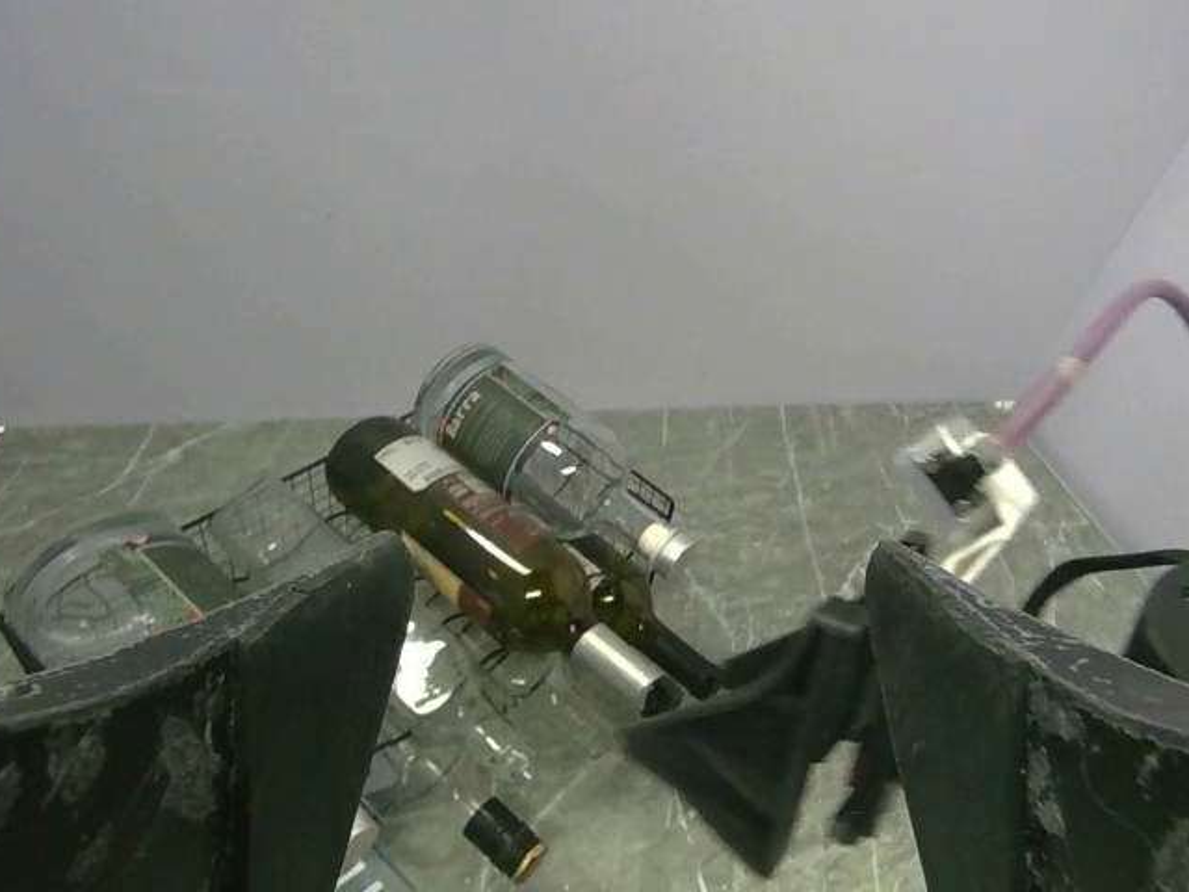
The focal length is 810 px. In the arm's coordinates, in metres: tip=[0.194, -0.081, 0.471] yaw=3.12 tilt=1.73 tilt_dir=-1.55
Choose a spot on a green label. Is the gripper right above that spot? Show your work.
Green label: pixel (500, 413)
Where the gripper would land: below the image
Error right in the image ≈ -0.060 m
Error up in the image ≈ 0.349 m
Image right, in the arm's axes = (cos(yaw), sin(yaw)) = (cos(3.12), sin(3.12)) = (-1.000, 0.022)
Image up, in the arm's axes = (-sin(yaw), cos(yaw)) = (-0.022, -1.000)
Move = error right × image right + error up × image up = -0.060 × (-1.000, 0.022) + 0.349 × (-0.022, -1.000) = (0.052, -0.350) m
New position = tip + move = (0.194, -0.081) + (0.052, -0.350) = (0.246, -0.431) m
Length of the move = √(0.052² + (-0.350)²) = 0.354 m
Lined up (within 0.02 m)? 0.354 ≥ 0.02, so no
